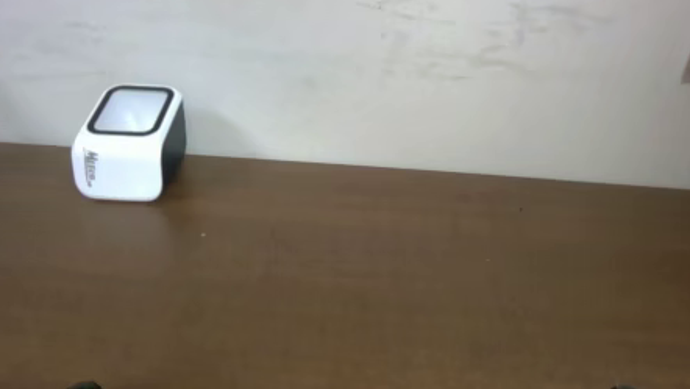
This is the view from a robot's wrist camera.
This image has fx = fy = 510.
Of the spot at pixel (309,30) and the spot at pixel (483,250), which has the smaller depth?
Looks like the spot at pixel (483,250).
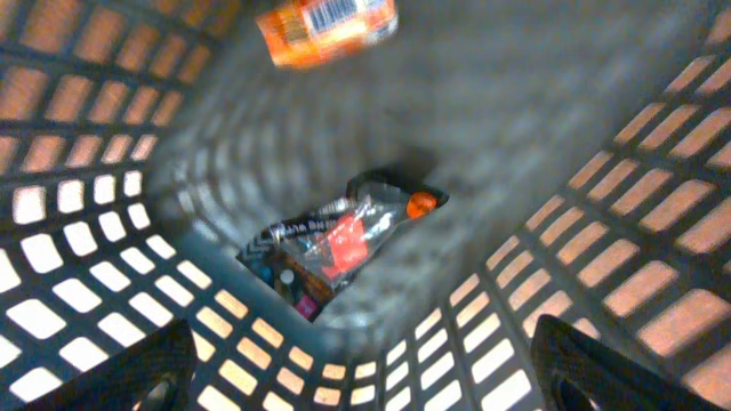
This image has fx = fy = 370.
Of the spot at pixel (64,373) and the spot at pixel (183,206), which has the smaller depth?
Looks like the spot at pixel (64,373).
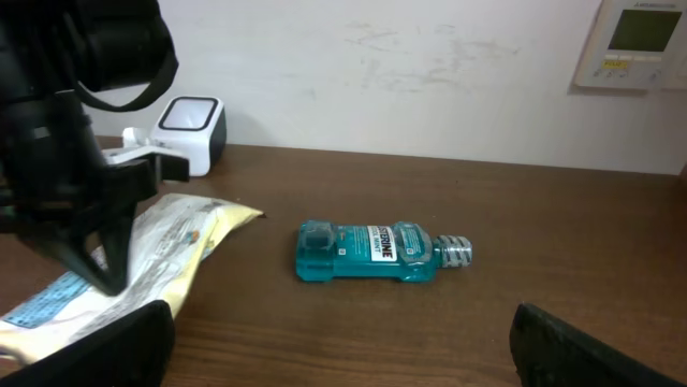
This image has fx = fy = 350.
Of the spot at pixel (486,211) and the spot at pixel (309,304), which has the smaller depth?
Looks like the spot at pixel (309,304).
